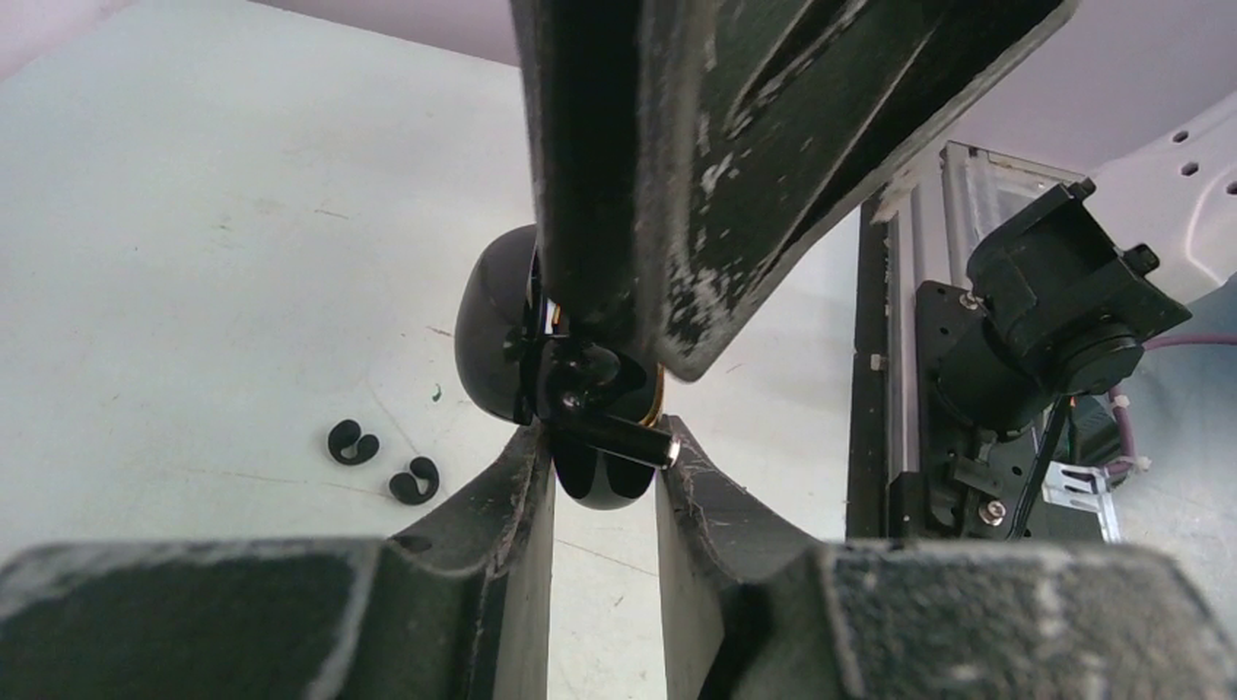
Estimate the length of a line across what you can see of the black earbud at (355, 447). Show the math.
Physical span: about 2.6 cm
Endpoints: (335, 427), (368, 460)
Span in pixels = sqrt((368 - 335)^2 + (460 - 427)^2) = 47 px
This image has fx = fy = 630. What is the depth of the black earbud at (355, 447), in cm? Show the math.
Depth = focal length * physical span / span in pixels = 630 * 2.6 / 47 = 34.9 cm
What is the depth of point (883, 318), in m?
0.466
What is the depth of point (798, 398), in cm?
40.6
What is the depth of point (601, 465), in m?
0.119
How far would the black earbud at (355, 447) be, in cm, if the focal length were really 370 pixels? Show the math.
Depth = focal length * physical span / span in pixels = 370 * 2.6 / 47 = 20.5 cm
